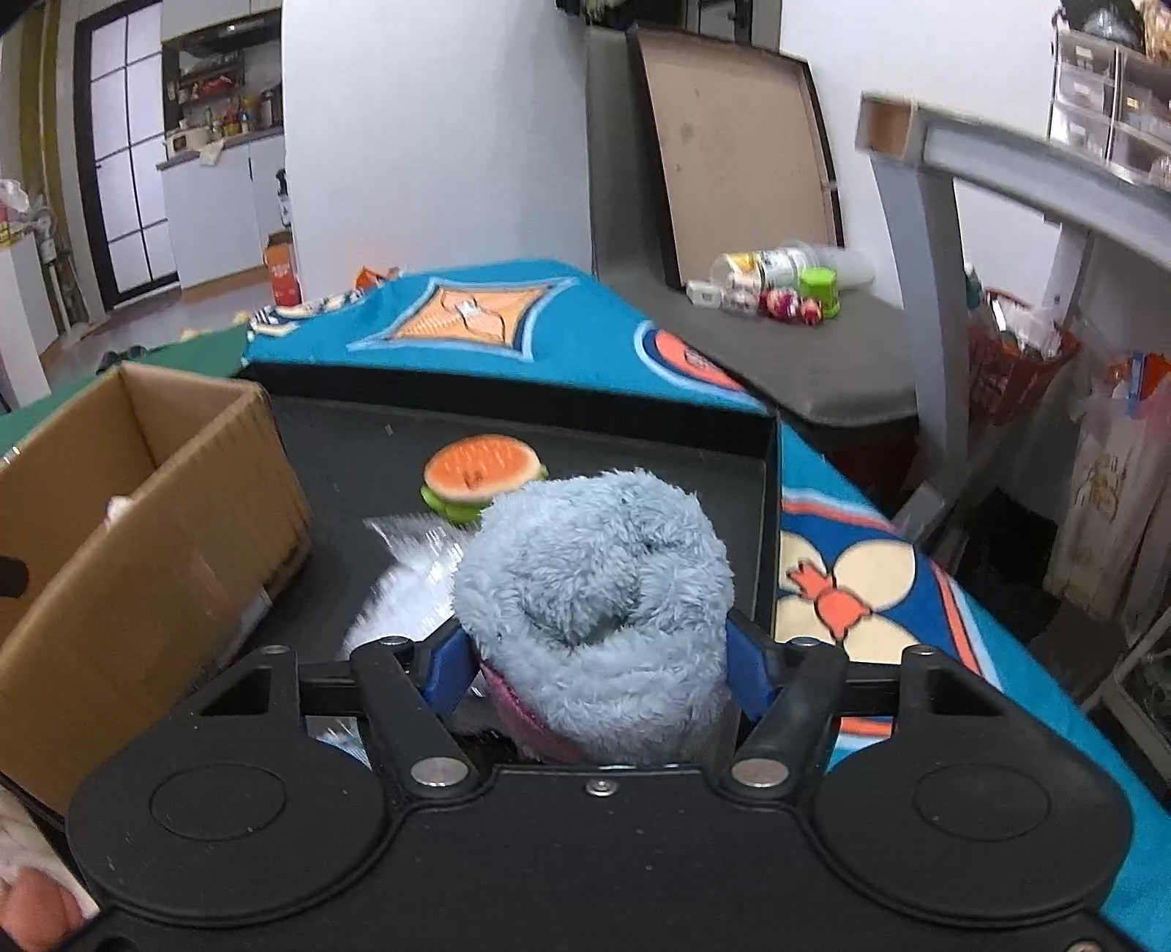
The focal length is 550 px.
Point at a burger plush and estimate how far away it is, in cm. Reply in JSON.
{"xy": [469, 471], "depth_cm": 26.7}
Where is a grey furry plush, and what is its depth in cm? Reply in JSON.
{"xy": [591, 589], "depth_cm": 10.8}
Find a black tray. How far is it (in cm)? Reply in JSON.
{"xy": [359, 434], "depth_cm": 34.8}
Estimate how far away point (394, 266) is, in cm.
149.5
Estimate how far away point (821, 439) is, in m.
0.426
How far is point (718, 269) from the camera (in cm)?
68.1
